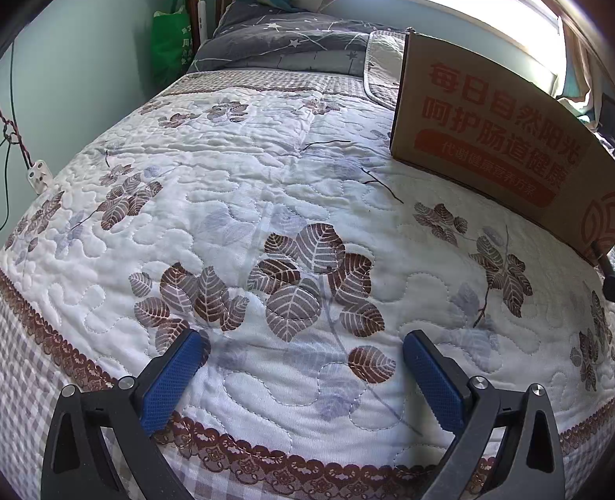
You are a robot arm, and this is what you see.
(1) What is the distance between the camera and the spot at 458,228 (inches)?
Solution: 6.1 inches.
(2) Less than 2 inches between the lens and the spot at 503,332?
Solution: No.
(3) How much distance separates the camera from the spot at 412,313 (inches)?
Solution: 4.4 inches.
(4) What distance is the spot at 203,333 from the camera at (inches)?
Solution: 4.0 inches.
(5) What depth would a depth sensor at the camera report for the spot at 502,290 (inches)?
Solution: 4.7 inches.
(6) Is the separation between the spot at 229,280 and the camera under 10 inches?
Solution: Yes.
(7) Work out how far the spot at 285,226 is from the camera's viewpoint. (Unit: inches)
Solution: 5.7 inches.
